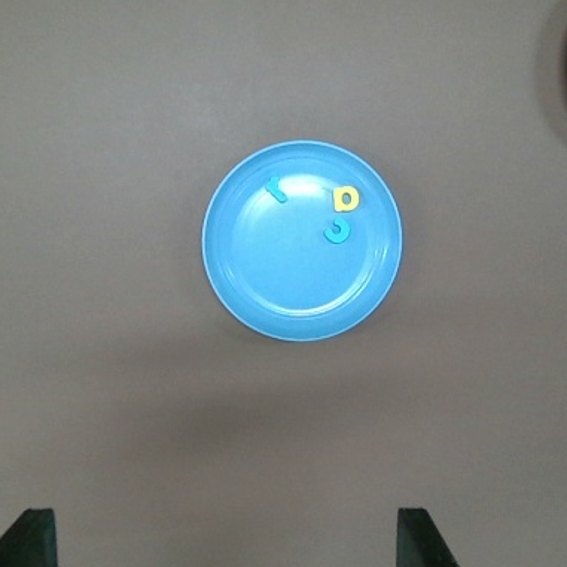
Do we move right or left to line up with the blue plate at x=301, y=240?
It's right for the blue plate at x=301, y=240.

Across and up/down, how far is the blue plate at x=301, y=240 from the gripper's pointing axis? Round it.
It's 5 centimeters right and 9 centimeters up.

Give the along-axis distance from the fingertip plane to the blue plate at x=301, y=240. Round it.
About 43 centimeters along the axis.

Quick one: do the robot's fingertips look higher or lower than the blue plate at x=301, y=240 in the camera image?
In the camera image, the robot's fingertips appear lower than the blue plate at x=301, y=240.

